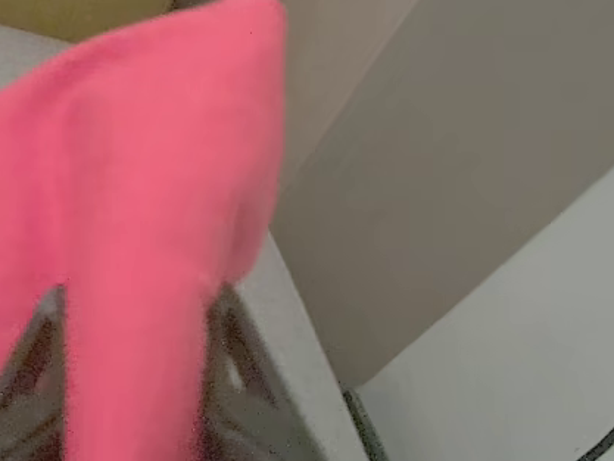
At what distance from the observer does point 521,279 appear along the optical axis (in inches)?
24.11

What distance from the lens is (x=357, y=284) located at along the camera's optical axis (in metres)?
0.543

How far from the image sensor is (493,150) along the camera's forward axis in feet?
1.562

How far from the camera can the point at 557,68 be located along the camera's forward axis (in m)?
0.436

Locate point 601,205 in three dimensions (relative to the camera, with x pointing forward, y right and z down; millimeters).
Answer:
(572, 201, -17)

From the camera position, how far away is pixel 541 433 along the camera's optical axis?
59.7 cm

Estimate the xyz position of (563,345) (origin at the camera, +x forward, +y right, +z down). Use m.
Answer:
(0.586, 0.181, 0.085)

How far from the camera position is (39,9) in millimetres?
429

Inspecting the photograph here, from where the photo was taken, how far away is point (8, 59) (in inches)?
13.42

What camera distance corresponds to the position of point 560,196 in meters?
0.565

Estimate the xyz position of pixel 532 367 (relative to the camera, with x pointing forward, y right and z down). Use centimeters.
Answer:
(60.5, 16.6, 10.5)

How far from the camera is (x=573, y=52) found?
43.1 cm
